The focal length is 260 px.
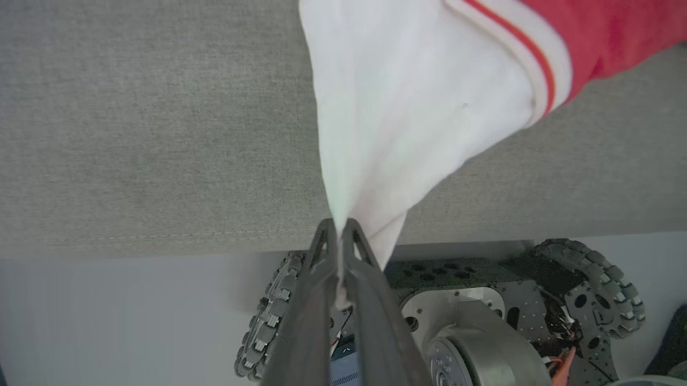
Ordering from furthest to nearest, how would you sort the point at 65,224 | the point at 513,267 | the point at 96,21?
the point at 513,267 > the point at 65,224 > the point at 96,21

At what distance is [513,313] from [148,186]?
0.52 metres

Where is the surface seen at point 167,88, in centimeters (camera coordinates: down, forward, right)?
(-4.7, 12.5, -8.4)

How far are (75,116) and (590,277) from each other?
24.66 inches

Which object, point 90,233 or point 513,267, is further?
point 513,267

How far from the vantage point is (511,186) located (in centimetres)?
16.8

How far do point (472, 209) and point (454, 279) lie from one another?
0.948 feet

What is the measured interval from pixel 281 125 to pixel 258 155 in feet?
0.07

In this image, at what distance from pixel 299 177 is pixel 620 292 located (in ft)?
1.75

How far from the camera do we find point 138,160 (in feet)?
0.45

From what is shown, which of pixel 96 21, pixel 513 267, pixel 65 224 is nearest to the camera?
pixel 96 21

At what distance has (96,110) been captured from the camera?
0.12m

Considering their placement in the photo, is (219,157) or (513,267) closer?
(219,157)

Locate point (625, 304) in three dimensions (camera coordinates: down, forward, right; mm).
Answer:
(182, 373, 431)

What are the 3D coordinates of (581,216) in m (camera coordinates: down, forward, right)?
(0.024, 0.188, 0.176)

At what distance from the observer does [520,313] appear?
42.5 centimetres

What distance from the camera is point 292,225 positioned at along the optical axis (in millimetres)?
167

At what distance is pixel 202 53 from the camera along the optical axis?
12.1 cm

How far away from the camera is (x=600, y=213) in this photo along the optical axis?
0.19 metres

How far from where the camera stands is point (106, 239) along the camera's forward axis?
160 millimetres

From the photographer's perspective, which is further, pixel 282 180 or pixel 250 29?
pixel 282 180

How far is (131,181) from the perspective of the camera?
0.14 m

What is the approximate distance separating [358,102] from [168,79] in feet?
0.30
